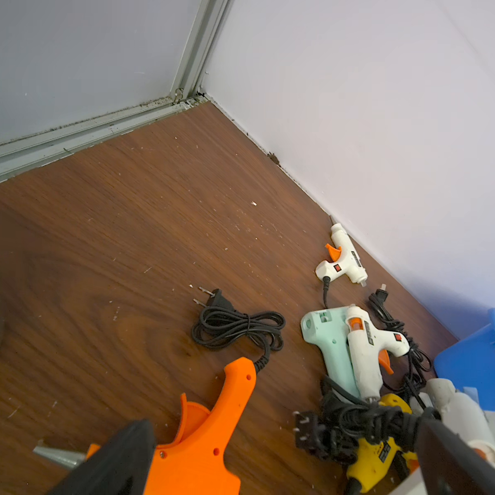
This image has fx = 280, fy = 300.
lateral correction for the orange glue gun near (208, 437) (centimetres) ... 5 left
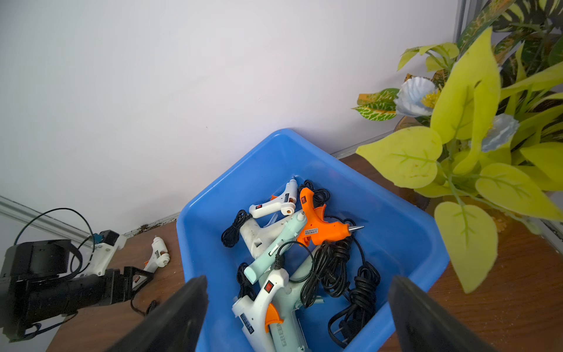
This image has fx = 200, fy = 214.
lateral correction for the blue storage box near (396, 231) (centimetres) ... 14 right
